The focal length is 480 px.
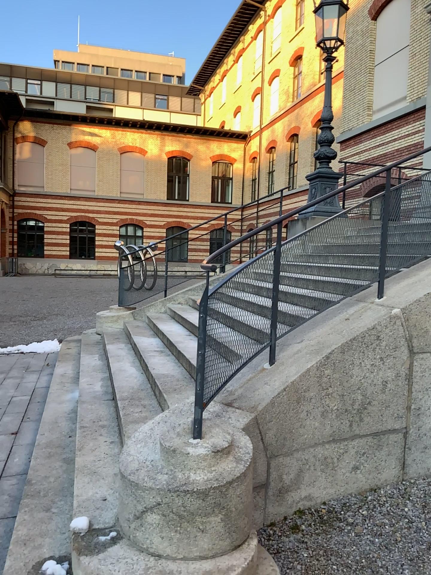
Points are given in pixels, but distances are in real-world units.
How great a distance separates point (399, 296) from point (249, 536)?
206 cm

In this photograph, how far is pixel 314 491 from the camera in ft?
10.4

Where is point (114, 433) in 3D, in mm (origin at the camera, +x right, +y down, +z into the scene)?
(-742, 1128, 3527)

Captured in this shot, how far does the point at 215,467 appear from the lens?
224cm

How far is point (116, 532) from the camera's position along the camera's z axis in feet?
7.66

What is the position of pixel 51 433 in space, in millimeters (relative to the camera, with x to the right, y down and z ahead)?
(-1369, 1279, 4000)

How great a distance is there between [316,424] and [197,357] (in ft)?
3.90

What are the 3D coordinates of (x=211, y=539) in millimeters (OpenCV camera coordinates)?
(-16, 1176, 2172)

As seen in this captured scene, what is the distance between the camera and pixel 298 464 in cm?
307

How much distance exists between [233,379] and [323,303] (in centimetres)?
91

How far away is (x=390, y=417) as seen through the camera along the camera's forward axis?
3.42 meters

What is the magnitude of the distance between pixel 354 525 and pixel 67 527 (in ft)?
5.58

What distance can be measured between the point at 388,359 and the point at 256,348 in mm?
991

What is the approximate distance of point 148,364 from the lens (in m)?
4.66

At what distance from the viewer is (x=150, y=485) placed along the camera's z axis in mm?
2221

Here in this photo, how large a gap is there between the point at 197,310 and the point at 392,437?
1.86 metres

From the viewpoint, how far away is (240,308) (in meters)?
3.06

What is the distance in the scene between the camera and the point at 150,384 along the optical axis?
13.6ft
